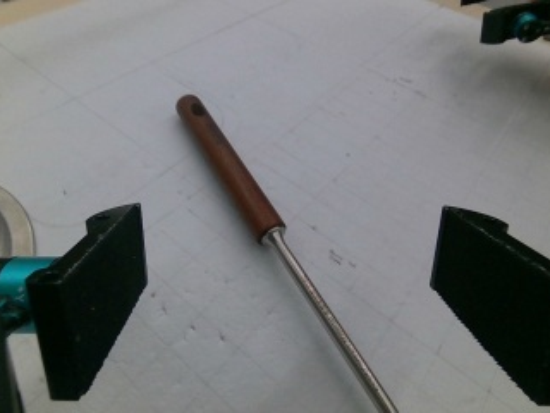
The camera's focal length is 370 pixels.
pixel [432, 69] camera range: 34.5 cm
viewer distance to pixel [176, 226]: 20.1 cm
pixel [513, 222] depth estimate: 23.7 cm
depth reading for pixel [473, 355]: 17.9 cm
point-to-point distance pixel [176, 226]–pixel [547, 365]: 16.8 cm
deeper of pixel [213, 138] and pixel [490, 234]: pixel [213, 138]
